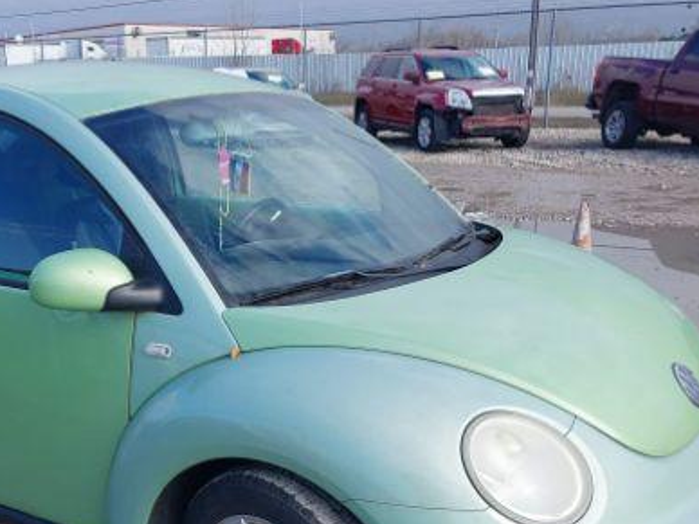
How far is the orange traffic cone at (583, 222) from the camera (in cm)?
519.9
